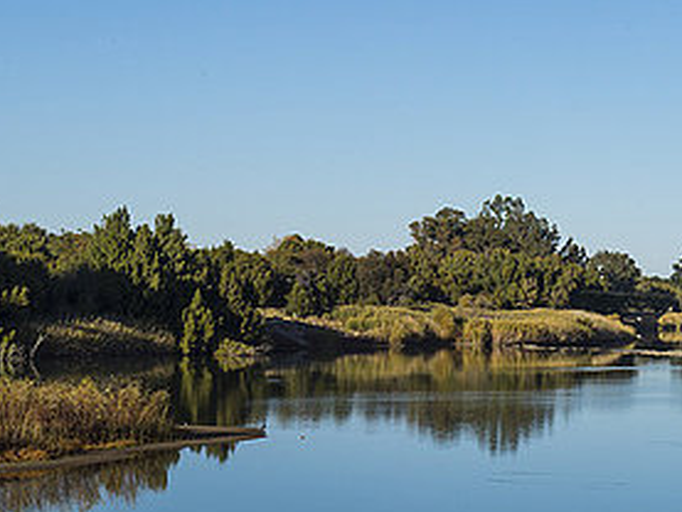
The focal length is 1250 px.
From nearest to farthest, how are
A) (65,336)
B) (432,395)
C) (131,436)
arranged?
1. (131,436)
2. (432,395)
3. (65,336)

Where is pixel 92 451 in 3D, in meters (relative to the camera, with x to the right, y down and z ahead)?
(-6.30, 4.98, 31.95)

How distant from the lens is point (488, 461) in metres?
33.8

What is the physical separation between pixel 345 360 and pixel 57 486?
52.7 m

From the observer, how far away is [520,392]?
182 feet

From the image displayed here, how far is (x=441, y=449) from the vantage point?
36.2 m

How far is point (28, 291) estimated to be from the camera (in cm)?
6601

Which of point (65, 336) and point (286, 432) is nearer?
point (286, 432)

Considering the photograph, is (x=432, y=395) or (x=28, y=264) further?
(x=28, y=264)

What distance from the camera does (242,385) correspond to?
2252 inches

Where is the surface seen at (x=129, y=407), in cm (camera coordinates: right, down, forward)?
(-572, 410, 3403)

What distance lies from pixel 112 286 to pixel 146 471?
45.5 metres

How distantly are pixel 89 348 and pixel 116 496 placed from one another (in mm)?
41287

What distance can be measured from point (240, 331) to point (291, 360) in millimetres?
4105

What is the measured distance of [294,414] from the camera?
44.6m

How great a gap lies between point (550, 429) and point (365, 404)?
9.56m

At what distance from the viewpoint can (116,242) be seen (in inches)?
3029

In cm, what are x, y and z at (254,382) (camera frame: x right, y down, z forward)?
(-405, 599, 5905)

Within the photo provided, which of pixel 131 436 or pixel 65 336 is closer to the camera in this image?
pixel 131 436

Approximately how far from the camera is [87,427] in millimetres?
32532

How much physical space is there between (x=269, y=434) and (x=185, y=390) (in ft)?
45.9

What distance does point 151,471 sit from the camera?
3047 centimetres

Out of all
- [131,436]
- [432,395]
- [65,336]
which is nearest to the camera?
[131,436]
